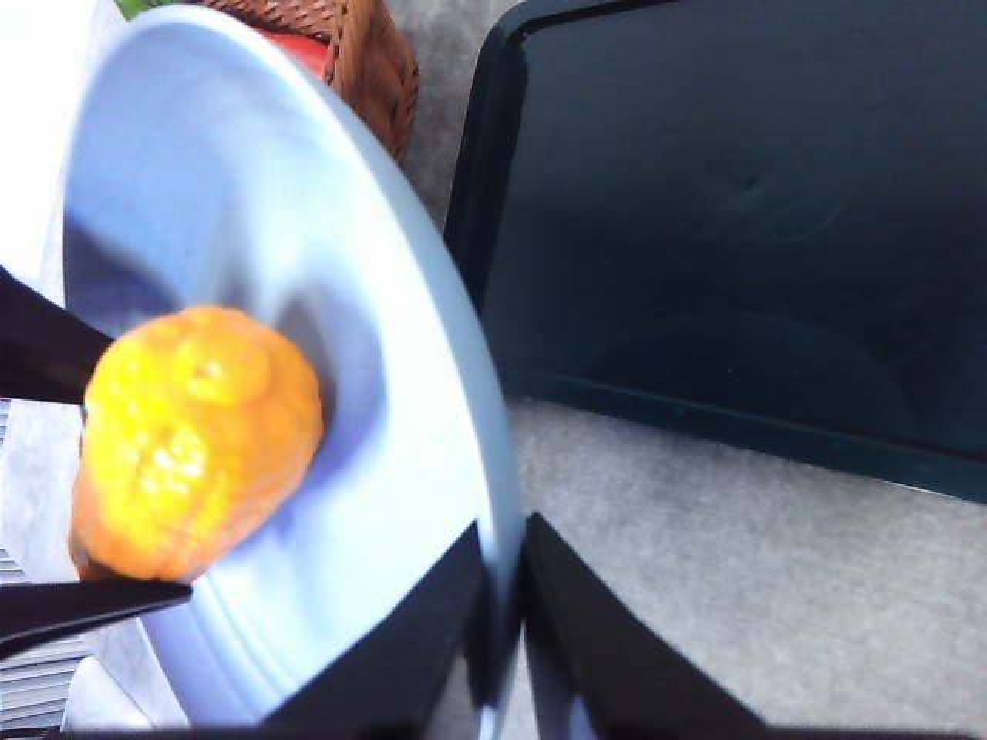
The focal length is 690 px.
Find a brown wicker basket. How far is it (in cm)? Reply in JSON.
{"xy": [361, 45], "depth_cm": 28.2}
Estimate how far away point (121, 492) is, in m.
0.142
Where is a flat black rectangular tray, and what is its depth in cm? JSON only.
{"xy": [741, 218], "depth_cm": 23.3}
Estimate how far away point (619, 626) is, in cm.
8.2
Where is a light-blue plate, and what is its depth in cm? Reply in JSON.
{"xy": [233, 187], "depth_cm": 16.1}
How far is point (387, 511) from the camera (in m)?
0.144
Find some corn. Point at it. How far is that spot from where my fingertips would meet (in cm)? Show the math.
Where the fingertips would meet: pixel (511, 534), depth ≈ 12.3 cm
Corn: pixel (192, 440), depth ≈ 13.7 cm
Forward = object depth - fingertip depth = 13.7 - 12.3 = 1.4 cm
Right of the fingertips ≈ -6.3 cm
Down from the fingertips ≈ -1.5 cm
Straight-line distance = √(forward² + right² + down²) = √(1.4² + (-6.3)² + (-1.5)²) = 6.6 cm
